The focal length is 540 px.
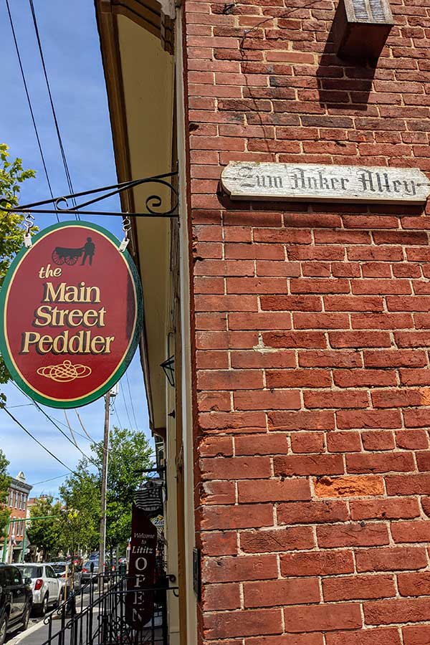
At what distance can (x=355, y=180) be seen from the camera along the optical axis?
8.71 ft

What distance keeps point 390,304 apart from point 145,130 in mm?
3544

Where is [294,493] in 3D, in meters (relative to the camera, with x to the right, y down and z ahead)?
(0.32, 0.68, 2.12)

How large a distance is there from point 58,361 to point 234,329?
1117mm

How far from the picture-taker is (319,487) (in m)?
2.15

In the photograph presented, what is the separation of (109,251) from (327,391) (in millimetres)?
1628

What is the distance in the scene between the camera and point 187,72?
284cm

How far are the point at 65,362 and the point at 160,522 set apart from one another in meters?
21.2

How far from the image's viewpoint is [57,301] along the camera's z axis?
3045mm

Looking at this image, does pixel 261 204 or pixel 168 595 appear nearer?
pixel 261 204

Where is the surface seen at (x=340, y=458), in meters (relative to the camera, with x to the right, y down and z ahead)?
(0.51, 0.56, 2.20)

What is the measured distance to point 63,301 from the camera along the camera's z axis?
10.0 feet

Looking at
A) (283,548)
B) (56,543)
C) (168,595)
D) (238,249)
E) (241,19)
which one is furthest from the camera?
(56,543)

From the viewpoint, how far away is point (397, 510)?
2.14 metres

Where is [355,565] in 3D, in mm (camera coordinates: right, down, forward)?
(537, 927, 2041)

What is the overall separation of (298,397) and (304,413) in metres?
0.07

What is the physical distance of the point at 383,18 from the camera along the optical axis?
283cm

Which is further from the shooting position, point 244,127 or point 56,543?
point 56,543

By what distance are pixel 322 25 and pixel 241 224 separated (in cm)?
138

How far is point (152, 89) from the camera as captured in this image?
4.74 meters

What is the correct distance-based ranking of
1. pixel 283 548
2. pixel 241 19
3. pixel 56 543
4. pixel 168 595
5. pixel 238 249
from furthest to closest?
pixel 56 543 → pixel 168 595 → pixel 241 19 → pixel 238 249 → pixel 283 548

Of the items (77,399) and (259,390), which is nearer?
(259,390)

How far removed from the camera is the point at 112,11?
3936 millimetres
